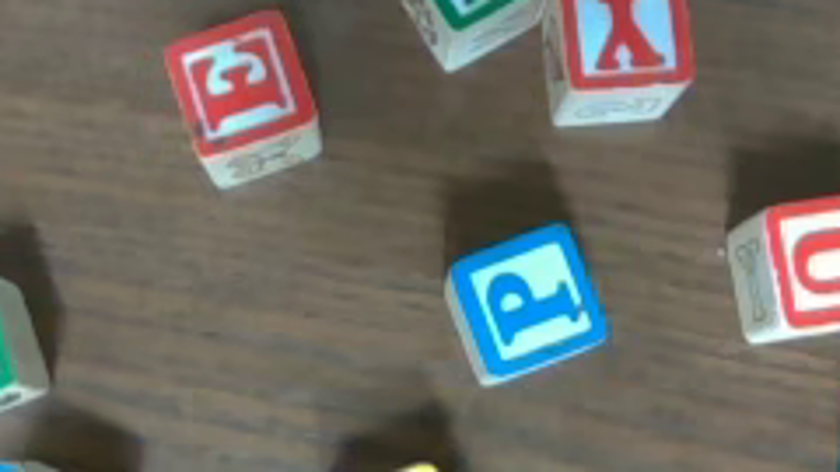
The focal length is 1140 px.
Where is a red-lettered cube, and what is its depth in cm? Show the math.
Pixel: (232, 64)
Endpoints: (188, 119), (304, 80)
Size in pixels = √((304 − 188)² + (119 − 80)²) = 122 px
Actual size ≈ 2.9 cm
Distance from the camera = focal length × actual size / size in pixels = 1140 × 2.9 / 122 = 27.1 cm
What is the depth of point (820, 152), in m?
0.300
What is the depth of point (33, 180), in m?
0.300
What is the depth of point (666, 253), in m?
0.298
